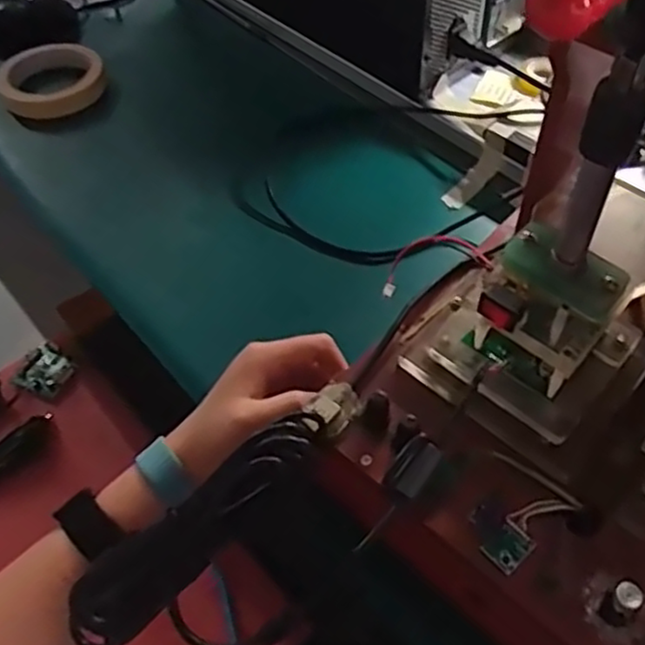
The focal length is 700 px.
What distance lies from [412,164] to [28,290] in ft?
2.19

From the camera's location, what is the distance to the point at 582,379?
14.64 inches

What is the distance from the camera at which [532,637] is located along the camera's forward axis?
14.02 inches

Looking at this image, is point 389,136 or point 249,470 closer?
point 249,470

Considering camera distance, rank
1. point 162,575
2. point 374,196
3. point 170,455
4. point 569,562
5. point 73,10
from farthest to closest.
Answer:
point 73,10 → point 374,196 → point 170,455 → point 162,575 → point 569,562

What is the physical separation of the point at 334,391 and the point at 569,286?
0.14m

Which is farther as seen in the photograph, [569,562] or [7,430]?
[7,430]

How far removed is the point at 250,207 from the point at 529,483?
1.066 feet

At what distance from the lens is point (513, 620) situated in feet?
1.18

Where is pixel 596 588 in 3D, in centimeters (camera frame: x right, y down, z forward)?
(12.8, 12.3, 32.8)

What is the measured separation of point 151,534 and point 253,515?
0.05 meters

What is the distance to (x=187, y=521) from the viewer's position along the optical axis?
363 millimetres

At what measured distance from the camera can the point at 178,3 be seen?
0.81m

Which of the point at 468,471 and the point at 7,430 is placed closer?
the point at 468,471

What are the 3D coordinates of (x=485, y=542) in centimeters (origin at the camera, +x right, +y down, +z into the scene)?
(7.9, 10.6, 34.2)

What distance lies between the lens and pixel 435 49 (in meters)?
0.60

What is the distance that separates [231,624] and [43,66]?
54.0 centimetres

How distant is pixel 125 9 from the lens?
78.7 cm

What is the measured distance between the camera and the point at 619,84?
0.858 ft

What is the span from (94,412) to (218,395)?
352 mm

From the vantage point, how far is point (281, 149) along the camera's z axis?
641 mm

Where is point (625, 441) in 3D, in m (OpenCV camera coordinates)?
(0.162, 0.063, 0.369)

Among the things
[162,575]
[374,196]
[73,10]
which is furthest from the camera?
[73,10]
